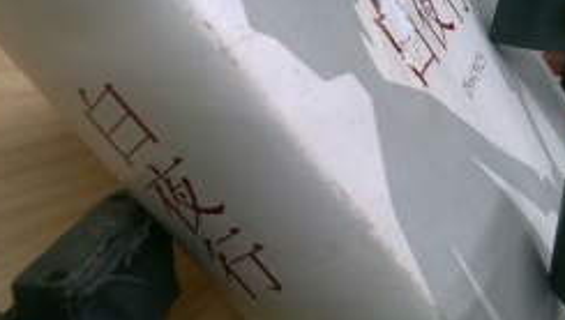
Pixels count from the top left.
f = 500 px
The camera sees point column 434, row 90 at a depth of 0.093 m.
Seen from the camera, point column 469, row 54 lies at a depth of 0.115 m.
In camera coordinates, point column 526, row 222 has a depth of 0.098 m.
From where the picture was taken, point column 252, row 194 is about 0.066 m away.
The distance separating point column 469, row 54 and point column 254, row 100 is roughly 0.073 m.
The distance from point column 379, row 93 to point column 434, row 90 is 0.019 m.
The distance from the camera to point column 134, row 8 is 0.061 m.
